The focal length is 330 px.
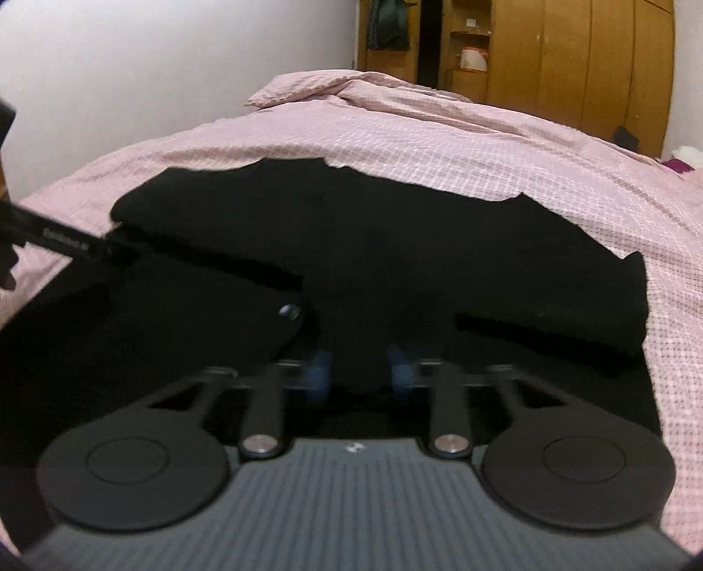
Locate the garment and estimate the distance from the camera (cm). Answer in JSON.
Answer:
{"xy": [352, 246], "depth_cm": 25.4}

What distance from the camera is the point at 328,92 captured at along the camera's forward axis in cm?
99.2

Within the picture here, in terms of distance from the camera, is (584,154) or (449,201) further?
(584,154)

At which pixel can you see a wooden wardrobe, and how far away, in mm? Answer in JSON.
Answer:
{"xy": [571, 57], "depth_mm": 1730}

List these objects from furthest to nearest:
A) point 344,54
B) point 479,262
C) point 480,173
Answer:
point 344,54 → point 480,173 → point 479,262

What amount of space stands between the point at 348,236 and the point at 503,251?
132mm

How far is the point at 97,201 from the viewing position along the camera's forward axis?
35.3 cm

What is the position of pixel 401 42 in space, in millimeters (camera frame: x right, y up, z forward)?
(380, 2099, 2369)

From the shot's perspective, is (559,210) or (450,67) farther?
(450,67)

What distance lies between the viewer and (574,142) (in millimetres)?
767

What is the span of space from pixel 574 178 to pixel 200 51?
1.992 metres

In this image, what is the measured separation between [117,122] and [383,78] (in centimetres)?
132.7

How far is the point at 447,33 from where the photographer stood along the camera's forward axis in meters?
2.426

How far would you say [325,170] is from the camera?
41.0 cm

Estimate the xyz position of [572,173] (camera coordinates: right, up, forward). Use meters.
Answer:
(0.415, 0.197, 0.513)

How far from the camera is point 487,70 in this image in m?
2.183

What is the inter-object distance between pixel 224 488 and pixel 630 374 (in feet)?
0.727

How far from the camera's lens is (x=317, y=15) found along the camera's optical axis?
2.137 metres

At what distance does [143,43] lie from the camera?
1060 mm
